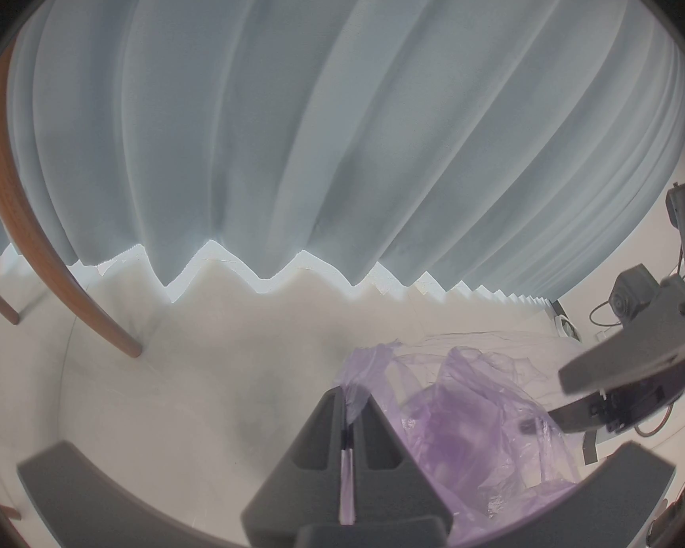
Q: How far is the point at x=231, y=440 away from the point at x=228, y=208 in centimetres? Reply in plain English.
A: Straight line: 37.6 cm.
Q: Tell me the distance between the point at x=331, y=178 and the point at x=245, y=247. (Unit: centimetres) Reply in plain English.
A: I'd say 20.6 cm.
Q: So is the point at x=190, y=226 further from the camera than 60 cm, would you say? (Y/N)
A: N
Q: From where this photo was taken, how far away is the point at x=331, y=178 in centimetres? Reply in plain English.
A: The depth is 35.6 cm.
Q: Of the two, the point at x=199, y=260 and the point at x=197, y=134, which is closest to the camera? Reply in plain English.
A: The point at x=197, y=134, I think.
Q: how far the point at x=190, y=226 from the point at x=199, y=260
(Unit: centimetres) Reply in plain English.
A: I'd say 9.4 cm.
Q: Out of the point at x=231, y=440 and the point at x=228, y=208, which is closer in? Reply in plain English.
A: It's the point at x=231, y=440.
